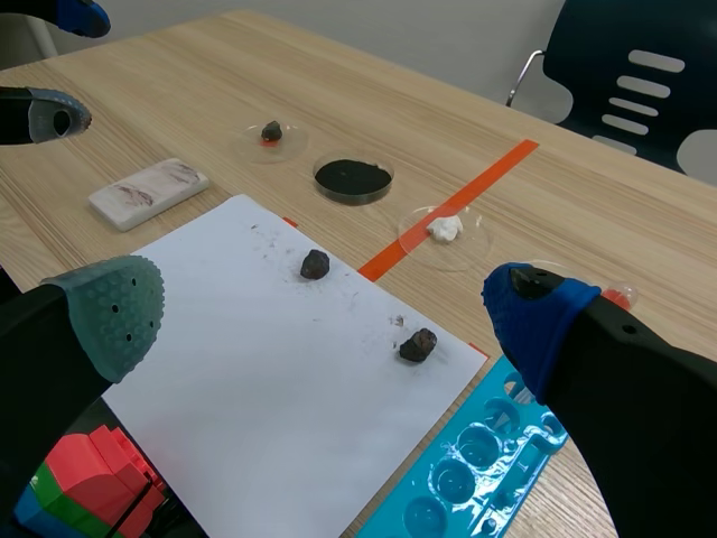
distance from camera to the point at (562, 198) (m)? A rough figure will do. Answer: Around 0.48 m
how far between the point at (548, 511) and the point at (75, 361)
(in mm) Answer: Around 278 mm
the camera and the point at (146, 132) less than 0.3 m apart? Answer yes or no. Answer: No
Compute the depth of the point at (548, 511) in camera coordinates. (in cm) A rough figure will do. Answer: Around 26 cm
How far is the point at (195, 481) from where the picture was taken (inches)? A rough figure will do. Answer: Around 11 in
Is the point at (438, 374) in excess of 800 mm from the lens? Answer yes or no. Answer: No
